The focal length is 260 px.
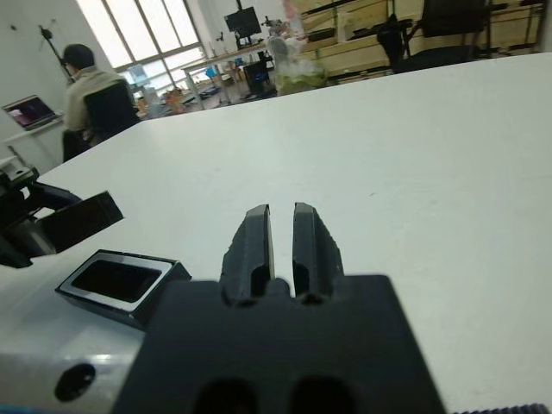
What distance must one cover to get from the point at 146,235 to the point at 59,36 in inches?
168.08

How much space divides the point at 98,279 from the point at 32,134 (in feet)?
10.688

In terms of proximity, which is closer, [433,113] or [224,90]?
[433,113]

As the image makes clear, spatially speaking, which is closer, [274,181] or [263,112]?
[274,181]

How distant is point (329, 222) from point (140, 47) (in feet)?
16.641

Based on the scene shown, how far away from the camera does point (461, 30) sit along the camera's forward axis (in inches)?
64.72

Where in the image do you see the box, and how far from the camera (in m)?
[121,280], 0.195 m

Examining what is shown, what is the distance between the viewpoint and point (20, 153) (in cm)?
235.0

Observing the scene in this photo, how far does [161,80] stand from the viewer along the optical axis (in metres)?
4.145

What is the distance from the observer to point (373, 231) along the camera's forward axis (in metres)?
0.191

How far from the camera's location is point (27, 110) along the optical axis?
232.3cm

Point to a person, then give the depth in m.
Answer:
[87,81], 1.901 m

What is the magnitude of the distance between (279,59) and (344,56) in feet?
1.875

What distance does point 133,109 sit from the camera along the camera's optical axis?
2.145 meters

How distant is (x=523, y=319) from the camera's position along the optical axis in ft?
0.386

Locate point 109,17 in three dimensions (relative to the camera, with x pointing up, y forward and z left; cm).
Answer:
(284.3, 346.8, 245.7)

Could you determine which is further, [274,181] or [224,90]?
[224,90]

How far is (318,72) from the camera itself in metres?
2.199

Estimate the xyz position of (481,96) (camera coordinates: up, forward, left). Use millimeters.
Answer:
(168, 339, -264)
